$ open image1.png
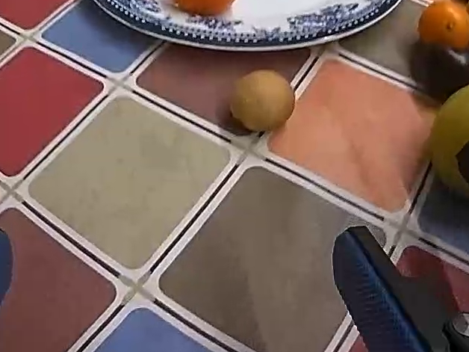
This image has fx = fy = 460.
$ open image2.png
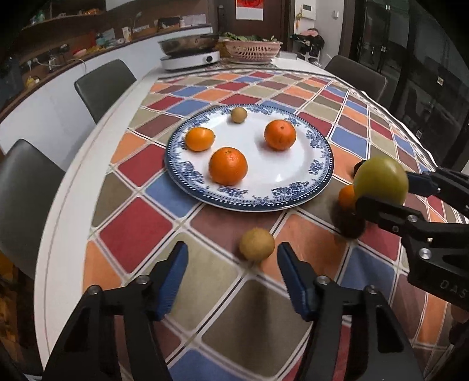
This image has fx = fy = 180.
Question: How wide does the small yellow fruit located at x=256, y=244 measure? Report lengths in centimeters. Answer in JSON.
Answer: {"result_cm": 2.8}

